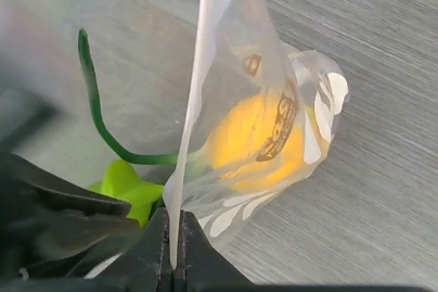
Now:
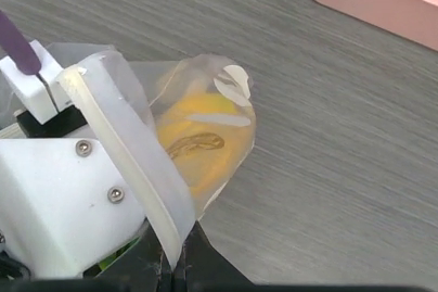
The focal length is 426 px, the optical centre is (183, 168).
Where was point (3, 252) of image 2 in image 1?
moved
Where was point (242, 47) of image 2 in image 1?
[415, 31]
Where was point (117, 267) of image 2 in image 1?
on the gripper
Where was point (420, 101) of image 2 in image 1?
out of view
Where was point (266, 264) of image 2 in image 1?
[413, 279]
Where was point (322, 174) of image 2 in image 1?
out of view
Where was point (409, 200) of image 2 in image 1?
out of view
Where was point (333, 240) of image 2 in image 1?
out of view
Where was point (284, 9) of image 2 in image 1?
out of view
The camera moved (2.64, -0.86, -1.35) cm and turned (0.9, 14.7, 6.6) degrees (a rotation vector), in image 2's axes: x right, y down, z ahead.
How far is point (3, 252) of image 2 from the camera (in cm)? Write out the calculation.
In image 1: it moved, so can't triangulate
Estimated depth ≈ 16.1 cm
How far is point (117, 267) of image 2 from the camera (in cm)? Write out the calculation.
In image 1: it moves with the camera, so can't triangulate
Estimated depth ≈ 9.2 cm
